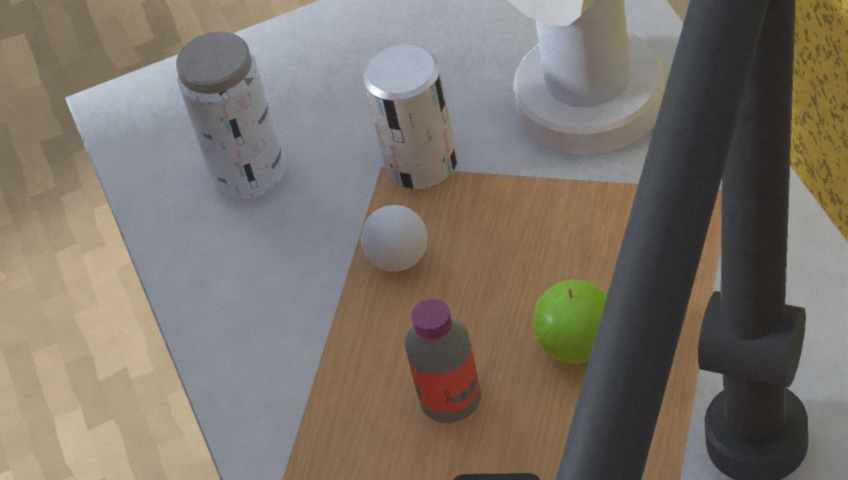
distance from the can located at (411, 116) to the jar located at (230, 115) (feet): 0.5
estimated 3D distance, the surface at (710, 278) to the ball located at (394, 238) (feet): 0.9
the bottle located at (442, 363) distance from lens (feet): 5.2
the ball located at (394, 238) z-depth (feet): 5.6
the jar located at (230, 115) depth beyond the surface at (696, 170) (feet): 2.0
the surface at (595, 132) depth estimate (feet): 5.9
